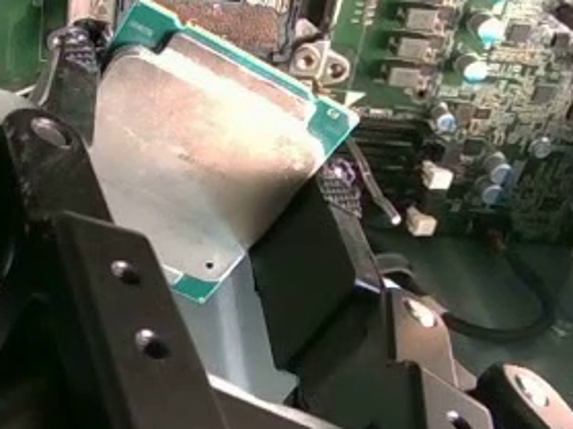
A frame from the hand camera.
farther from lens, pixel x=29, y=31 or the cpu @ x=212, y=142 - Pixel x=29, y=31
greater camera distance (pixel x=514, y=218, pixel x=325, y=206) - Pixel x=514, y=218
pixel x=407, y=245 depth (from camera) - 0.324m
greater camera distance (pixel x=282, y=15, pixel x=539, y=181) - Pixel x=539, y=181
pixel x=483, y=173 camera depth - 0.318m
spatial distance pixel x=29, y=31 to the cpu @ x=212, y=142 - 0.145m
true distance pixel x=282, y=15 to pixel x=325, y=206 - 0.142m
